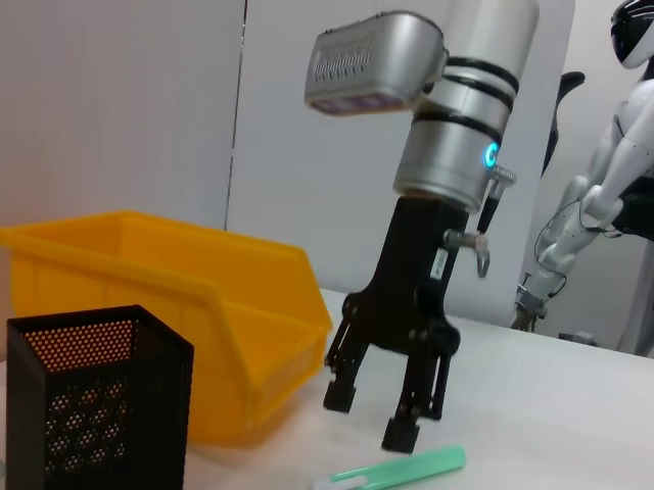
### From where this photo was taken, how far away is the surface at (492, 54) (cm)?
Its depth is about 36.4 cm.

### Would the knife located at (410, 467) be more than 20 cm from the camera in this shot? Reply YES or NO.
YES

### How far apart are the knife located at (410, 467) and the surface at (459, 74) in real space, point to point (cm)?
They're about 25.2 cm apart.

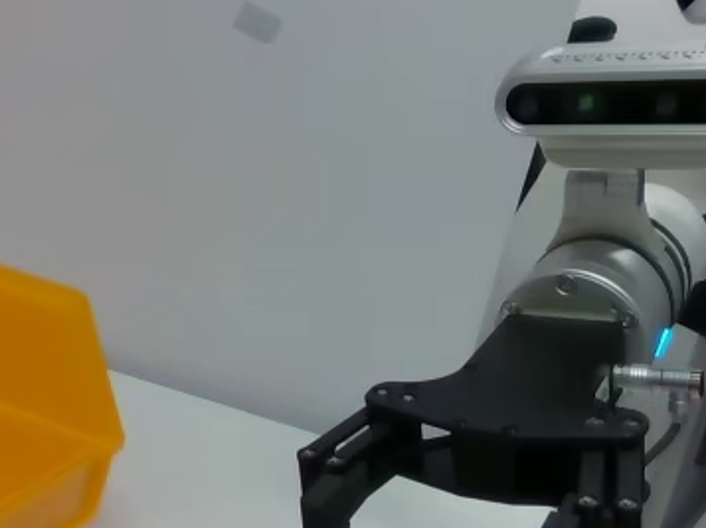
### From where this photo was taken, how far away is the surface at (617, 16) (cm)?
Its depth is about 239.7 cm.

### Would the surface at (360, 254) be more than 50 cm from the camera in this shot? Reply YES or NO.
YES

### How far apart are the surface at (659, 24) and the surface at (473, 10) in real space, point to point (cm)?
They're about 169.6 cm apart.

